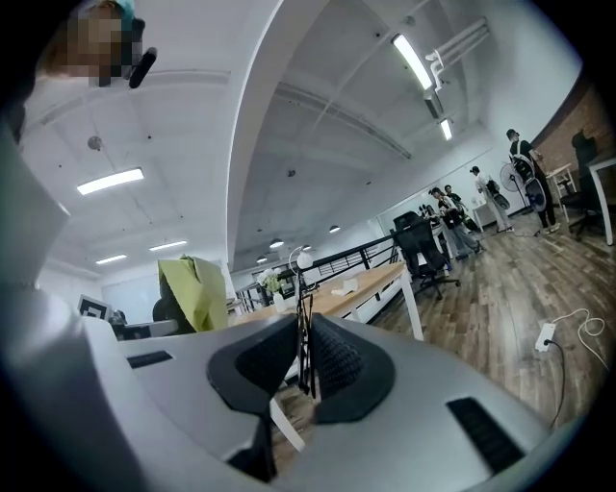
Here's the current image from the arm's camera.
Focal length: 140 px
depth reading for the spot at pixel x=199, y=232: 4.70 m
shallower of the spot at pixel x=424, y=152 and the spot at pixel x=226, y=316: the spot at pixel x=226, y=316
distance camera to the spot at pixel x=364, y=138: 3.18 m
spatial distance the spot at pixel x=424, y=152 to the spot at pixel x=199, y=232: 8.84 m
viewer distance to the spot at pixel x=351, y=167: 4.31 m
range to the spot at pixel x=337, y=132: 2.80 m
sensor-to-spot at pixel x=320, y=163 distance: 3.75 m
